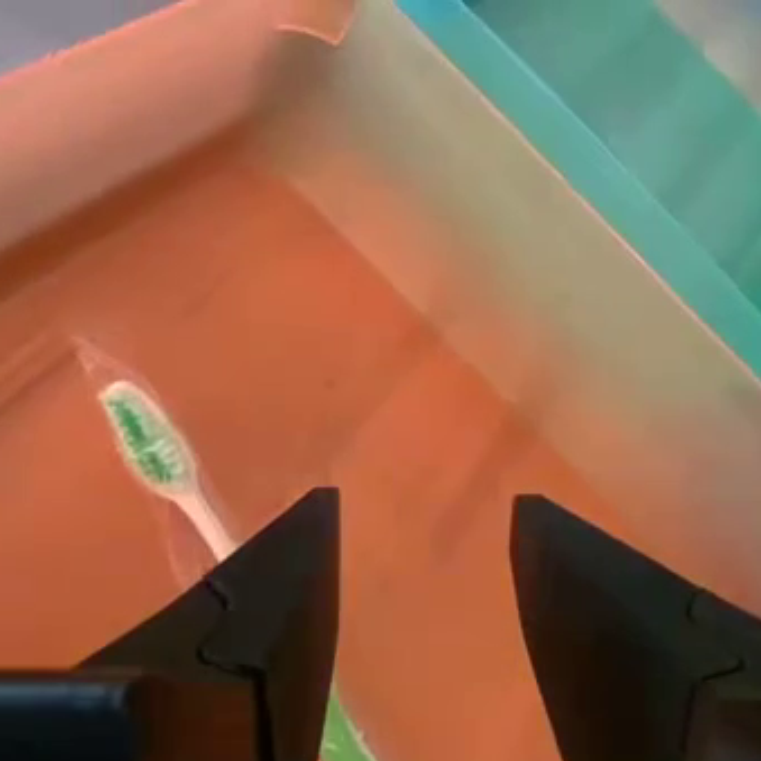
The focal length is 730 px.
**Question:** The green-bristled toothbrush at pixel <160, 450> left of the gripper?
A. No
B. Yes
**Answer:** B.

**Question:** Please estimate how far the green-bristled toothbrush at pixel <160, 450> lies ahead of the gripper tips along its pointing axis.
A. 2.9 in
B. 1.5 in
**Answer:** A.

